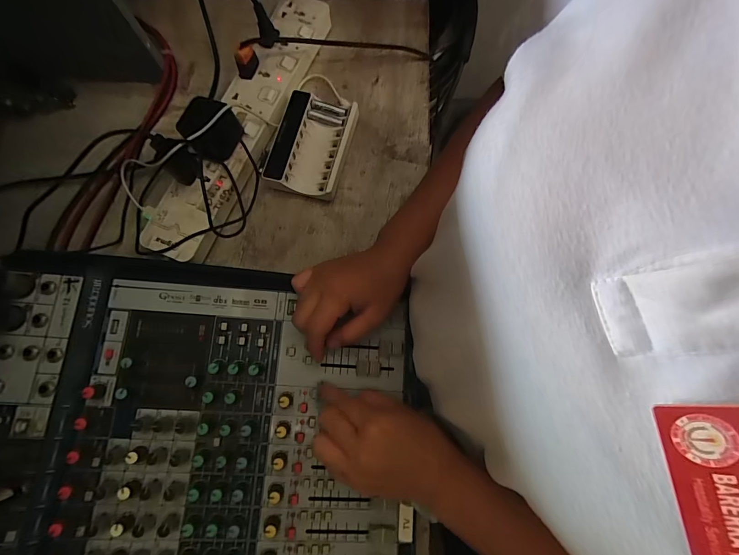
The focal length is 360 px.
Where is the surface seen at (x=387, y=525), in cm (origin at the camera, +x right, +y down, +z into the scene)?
(1.5, 21.3, 31.2)

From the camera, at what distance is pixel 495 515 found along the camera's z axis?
0.253 m

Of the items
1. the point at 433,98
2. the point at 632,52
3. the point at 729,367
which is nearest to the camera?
the point at 729,367

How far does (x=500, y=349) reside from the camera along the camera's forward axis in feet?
0.546

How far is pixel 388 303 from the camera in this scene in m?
0.319

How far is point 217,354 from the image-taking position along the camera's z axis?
1.079ft

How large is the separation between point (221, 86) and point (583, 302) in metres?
0.512

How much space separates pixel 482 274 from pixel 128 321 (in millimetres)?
314

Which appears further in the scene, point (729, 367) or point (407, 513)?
point (407, 513)

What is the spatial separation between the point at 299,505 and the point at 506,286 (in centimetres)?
27.1

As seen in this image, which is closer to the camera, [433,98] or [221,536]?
[221,536]

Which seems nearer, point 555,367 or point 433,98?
point 555,367

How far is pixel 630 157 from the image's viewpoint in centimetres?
12.7

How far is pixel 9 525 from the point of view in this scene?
0.272 metres

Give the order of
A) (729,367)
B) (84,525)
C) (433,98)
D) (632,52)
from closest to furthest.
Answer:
(729,367), (632,52), (84,525), (433,98)

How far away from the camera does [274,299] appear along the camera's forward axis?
34.7 centimetres

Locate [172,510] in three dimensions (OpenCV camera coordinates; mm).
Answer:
(-162, 191, 297)

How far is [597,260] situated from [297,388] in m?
0.270

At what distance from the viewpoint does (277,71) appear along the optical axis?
0.445 meters

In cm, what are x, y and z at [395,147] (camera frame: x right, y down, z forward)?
(3.2, -16.3, 45.2)

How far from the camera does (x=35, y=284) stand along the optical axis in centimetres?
31.4

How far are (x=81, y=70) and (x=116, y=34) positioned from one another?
89 millimetres

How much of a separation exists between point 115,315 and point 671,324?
1.270ft
